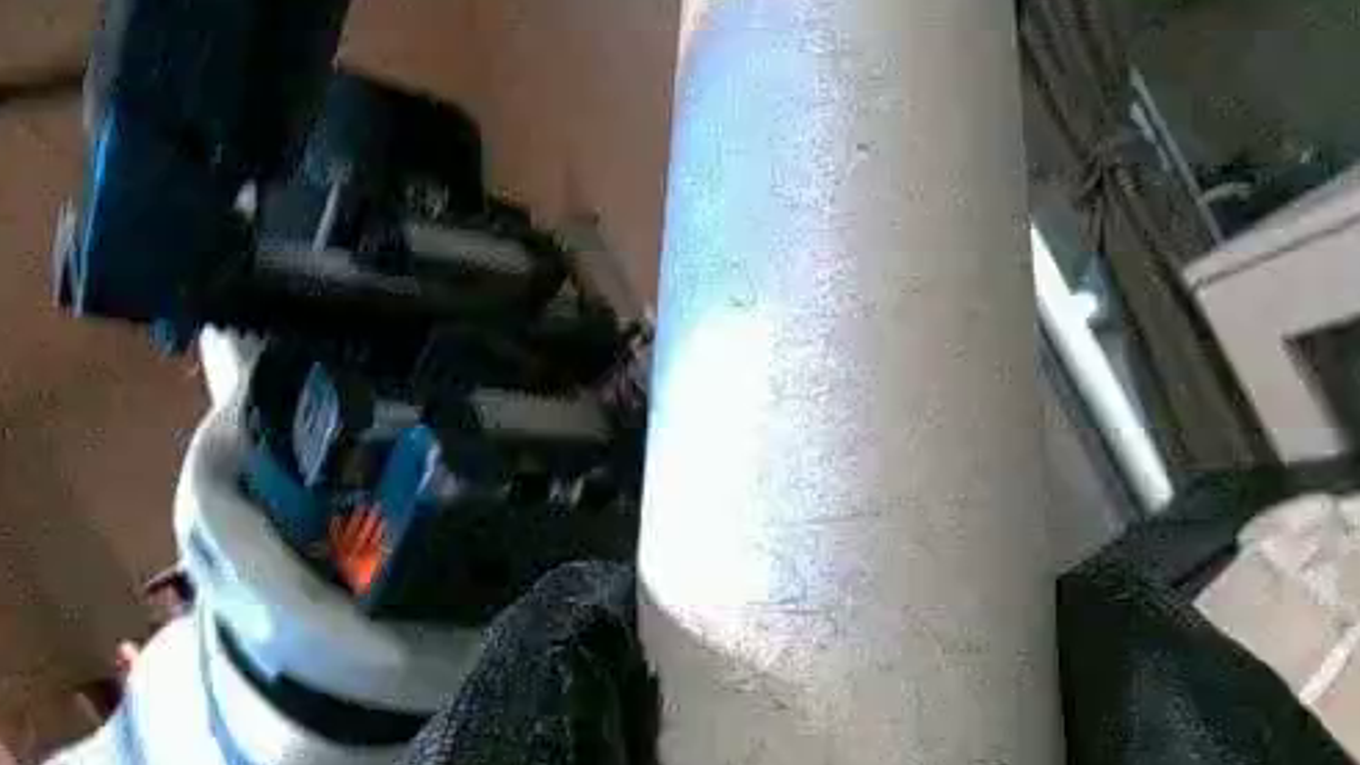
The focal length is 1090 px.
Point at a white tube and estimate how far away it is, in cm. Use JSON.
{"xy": [844, 573], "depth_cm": 8.9}
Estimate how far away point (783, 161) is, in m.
0.10
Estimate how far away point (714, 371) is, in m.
0.10
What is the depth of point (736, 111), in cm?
10.8
